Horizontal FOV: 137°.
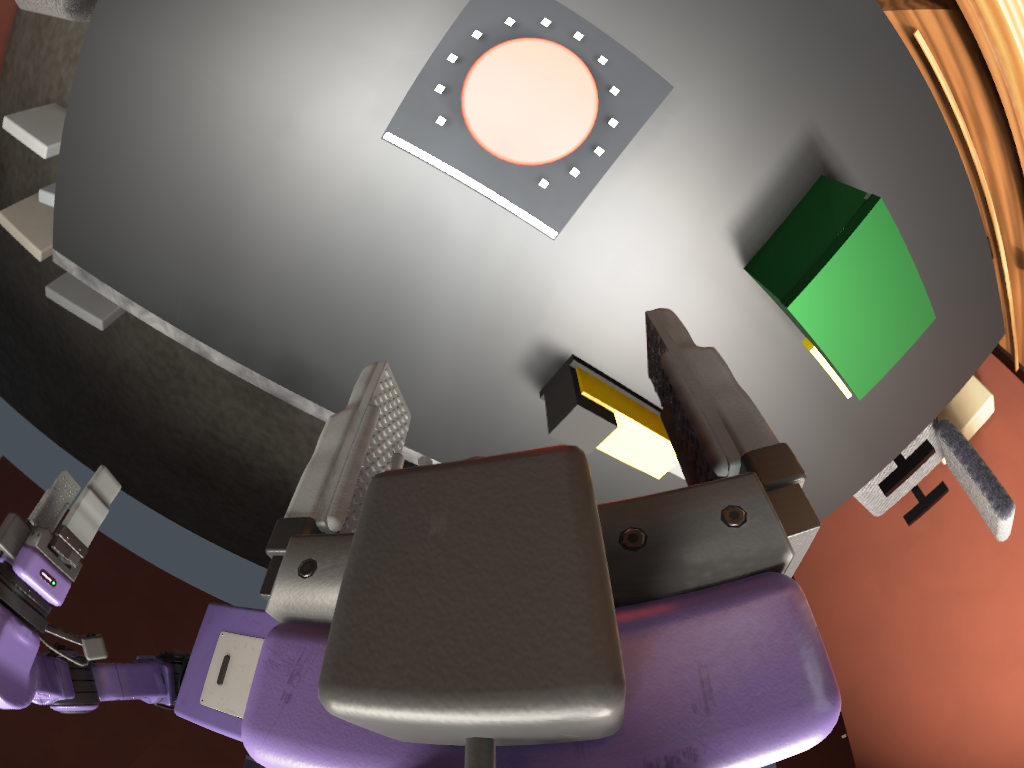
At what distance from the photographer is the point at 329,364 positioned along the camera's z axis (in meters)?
0.526

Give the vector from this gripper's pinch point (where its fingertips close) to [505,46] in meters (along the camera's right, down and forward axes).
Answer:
(-0.007, -0.229, 0.077)

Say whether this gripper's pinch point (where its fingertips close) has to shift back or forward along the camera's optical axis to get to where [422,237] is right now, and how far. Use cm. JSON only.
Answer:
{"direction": "forward", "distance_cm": 27.5}

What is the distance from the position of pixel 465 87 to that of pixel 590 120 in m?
0.093

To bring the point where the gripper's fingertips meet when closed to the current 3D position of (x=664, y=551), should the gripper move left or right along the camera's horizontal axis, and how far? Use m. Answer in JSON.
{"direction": "right", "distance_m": 0.021}

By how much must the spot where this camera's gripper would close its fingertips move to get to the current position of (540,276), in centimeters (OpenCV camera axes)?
(2.8, -11.2, 30.3)

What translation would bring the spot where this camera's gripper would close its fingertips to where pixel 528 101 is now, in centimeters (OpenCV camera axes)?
(0.9, -19.5, 10.2)

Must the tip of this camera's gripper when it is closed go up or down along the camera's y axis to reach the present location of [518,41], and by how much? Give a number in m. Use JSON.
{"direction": "up", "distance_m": 0.233}

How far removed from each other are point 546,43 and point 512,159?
0.093m

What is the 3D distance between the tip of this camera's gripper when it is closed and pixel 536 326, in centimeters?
34.7

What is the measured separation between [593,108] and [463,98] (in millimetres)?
94

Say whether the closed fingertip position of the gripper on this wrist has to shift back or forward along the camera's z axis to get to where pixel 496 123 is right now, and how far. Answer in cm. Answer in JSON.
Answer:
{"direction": "forward", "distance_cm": 11.2}

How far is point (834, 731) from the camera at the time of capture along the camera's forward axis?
1.312m

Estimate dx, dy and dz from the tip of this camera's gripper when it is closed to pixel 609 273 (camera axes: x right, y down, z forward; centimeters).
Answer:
(10.6, -11.6, 30.1)

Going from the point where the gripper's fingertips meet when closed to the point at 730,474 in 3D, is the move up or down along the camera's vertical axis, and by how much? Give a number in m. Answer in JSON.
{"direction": "down", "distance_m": 0.027}

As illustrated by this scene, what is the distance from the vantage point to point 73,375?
1456 millimetres

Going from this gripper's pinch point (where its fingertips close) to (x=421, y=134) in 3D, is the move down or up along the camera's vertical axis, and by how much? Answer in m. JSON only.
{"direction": "up", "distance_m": 0.203}

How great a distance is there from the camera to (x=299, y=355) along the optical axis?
51.7 centimetres

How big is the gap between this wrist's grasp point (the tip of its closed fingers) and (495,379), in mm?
386

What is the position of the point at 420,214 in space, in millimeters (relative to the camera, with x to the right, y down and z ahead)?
(-95, -177, 417)
